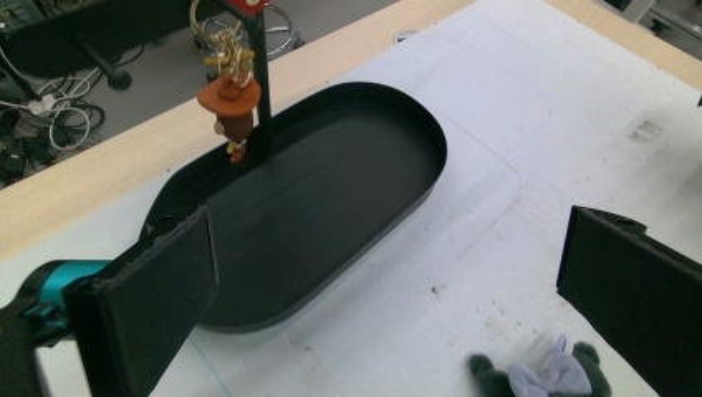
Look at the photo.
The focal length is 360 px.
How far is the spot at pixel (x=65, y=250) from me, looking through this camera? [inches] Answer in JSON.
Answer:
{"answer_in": 11.4}
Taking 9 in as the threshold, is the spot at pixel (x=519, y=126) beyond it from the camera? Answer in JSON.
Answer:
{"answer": true}
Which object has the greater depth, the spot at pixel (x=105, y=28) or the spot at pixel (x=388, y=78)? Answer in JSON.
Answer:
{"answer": "spot at pixel (x=388, y=78)"}
